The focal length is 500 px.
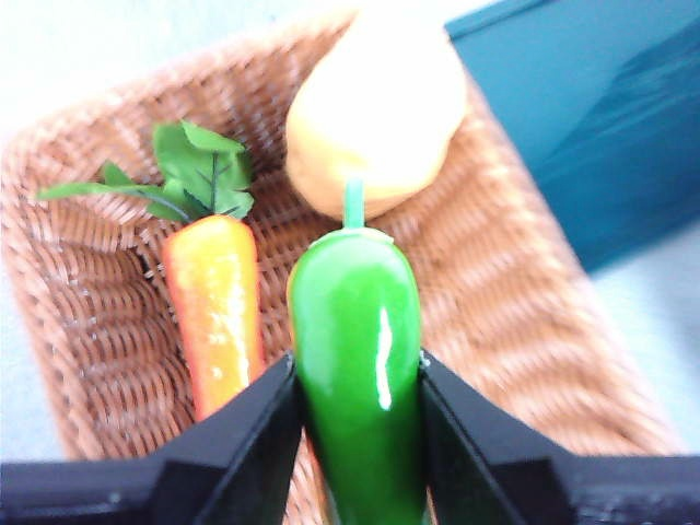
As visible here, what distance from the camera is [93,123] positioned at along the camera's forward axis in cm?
21.5

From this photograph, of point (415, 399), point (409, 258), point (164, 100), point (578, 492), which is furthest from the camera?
point (409, 258)

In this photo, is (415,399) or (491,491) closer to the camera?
(491,491)

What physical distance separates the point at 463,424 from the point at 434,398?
0.037 feet

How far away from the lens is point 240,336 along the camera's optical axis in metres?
0.213

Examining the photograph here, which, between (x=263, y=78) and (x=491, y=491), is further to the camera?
(x=263, y=78)

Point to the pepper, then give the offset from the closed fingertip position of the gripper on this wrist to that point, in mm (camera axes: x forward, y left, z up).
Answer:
[358,362], offset (-33, 0, 7)

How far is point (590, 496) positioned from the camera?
0.064m

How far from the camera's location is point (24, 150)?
0.210 meters

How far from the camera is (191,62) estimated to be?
0.732 ft

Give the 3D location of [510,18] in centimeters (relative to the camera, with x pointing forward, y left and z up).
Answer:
(30.4, -9.3, 14.9)

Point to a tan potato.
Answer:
(377, 115)

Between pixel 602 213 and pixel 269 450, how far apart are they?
245mm

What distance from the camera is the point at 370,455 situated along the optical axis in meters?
0.103

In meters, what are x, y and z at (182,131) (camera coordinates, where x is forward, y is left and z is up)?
(0.222, 0.078, 0.059)

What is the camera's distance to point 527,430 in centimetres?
8.6

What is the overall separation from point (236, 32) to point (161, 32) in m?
0.045

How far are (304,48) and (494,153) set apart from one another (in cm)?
10.0

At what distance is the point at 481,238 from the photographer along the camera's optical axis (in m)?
0.221

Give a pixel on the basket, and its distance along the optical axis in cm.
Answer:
[525,329], 21.4 cm
